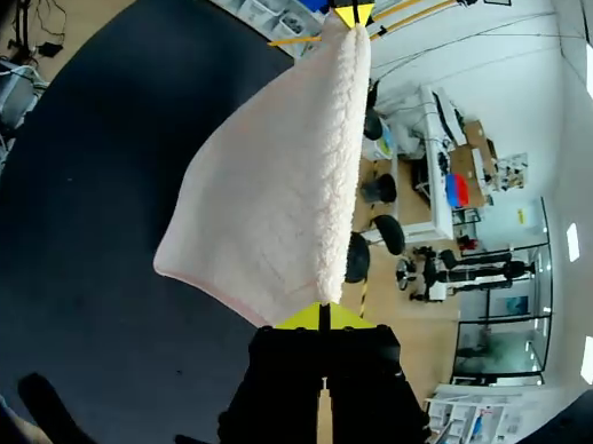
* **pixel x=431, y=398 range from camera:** 2.32 meters
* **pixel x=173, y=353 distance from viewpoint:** 0.37 meters
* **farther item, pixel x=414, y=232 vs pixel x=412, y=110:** pixel x=412, y=110
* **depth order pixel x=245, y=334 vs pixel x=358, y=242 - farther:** pixel x=358, y=242
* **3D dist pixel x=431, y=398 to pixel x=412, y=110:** 3.73 meters
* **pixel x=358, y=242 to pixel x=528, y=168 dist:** 3.02 meters
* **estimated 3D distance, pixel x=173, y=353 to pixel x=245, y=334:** 0.17 meters
